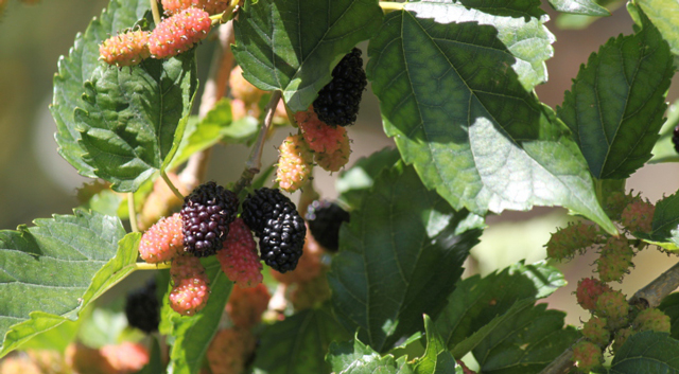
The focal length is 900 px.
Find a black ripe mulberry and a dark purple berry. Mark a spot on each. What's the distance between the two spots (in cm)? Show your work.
Black ripe mulberry: pixel (275, 228), depth ≈ 24.0 cm
Dark purple berry: pixel (343, 91), depth ≈ 23.4 cm
Offset in the image plane ≈ 4.0 cm
Depth offset = 24.0 - 23.4 = 0.6 cm
Straight-line distance = sqrt(offset in the image plane^2 + depth offset^2) = sqrt(4.0^2 + 0.6^2) = 4.0 cm
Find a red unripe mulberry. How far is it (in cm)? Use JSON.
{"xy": [241, 255], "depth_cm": 24.1}
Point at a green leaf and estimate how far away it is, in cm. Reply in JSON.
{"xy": [398, 257], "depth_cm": 27.1}
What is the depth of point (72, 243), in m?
0.249
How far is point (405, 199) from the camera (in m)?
0.272
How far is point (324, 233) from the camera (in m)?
0.309
